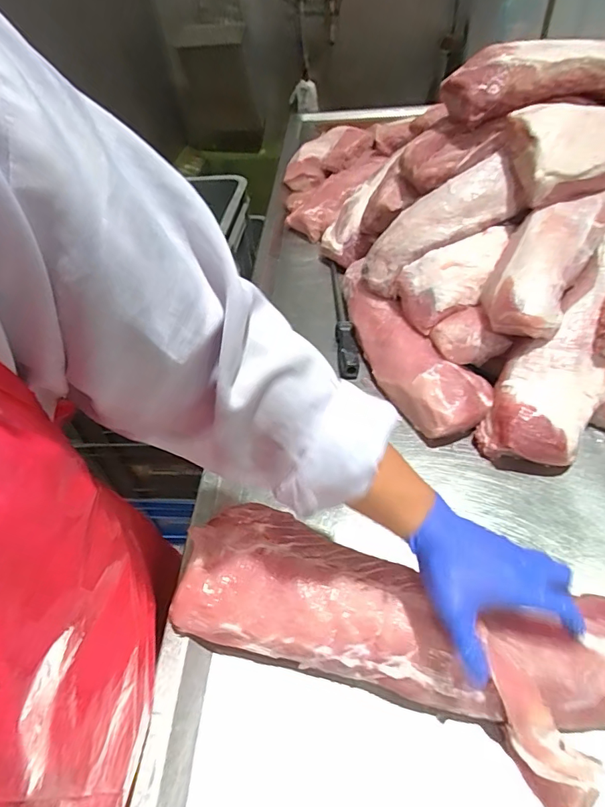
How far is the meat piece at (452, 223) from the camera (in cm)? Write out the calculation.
Edges: (362, 278), (513, 176)
Actual span ≈ 30.9 cm
Span in pixels = √((513 - 362)² + (278 - 176)²) = 182 px
Focal length ≈ 460 px
Distance = focal length × actual span / span in pixels = 460 × 30.9 / 182 = 78.1 cm
